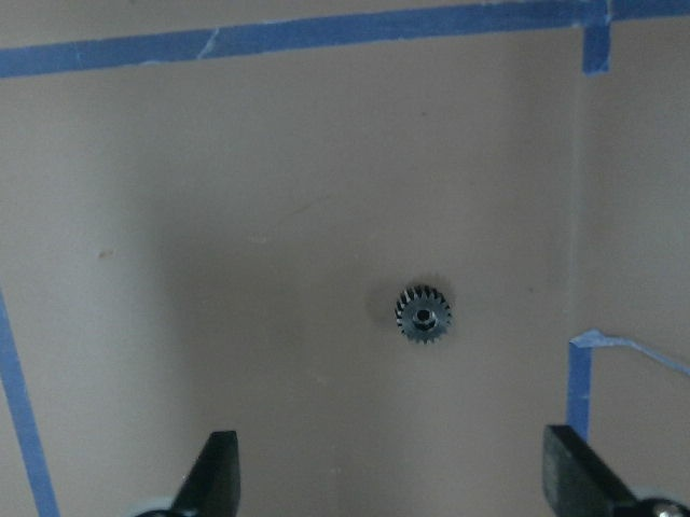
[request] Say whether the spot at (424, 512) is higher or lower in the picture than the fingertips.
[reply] Lower
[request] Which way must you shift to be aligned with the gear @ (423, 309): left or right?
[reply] Right
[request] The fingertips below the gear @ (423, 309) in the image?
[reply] Yes
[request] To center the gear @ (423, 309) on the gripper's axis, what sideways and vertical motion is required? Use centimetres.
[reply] Right by 1.7 centimetres, up by 3.3 centimetres
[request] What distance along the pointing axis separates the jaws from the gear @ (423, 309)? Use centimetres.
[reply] 4.2 centimetres
